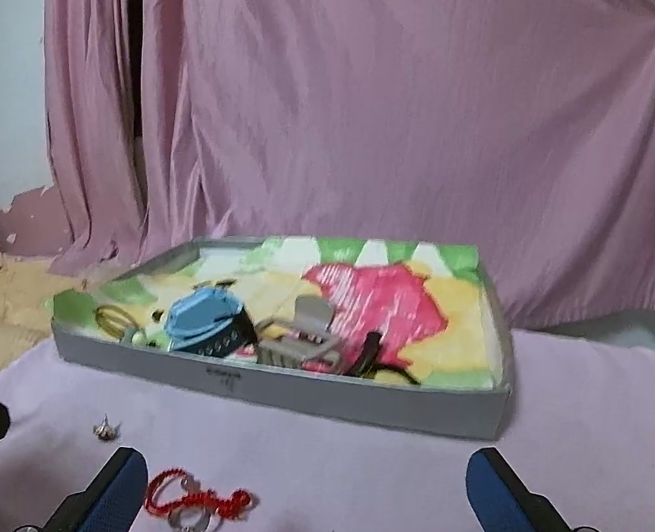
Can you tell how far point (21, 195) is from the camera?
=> about 1716 millimetres
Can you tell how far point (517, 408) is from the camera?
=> about 231 millimetres
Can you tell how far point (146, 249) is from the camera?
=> about 1210 millimetres
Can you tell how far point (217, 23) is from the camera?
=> about 977 millimetres
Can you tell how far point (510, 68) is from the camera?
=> about 882 millimetres
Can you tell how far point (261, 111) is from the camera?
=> about 1034 millimetres
